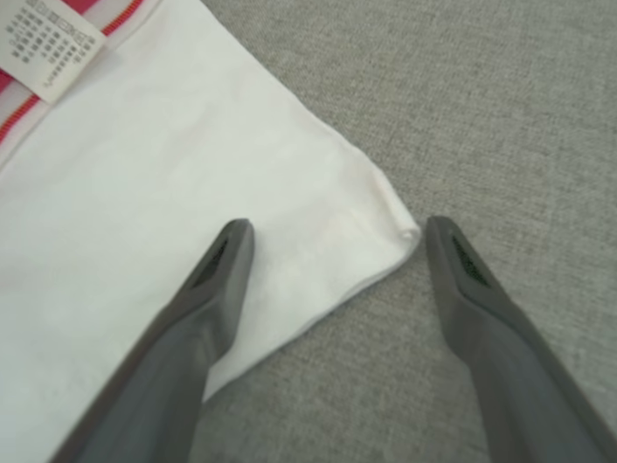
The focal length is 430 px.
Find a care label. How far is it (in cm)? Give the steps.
Pixel: (31, 28)
Edges: (4, 71), (59, 0)
Size in pixels = √((59 - 4)² + (71 - 0)²) = 90 px
Real size ≈ 2.5 cm
Distance from the camera = focal length · real size / size in pixels = 430 · 2.5 / 90 = 11.9 cm
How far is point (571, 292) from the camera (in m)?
0.09
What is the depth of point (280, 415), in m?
0.09
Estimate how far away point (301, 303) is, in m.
0.09
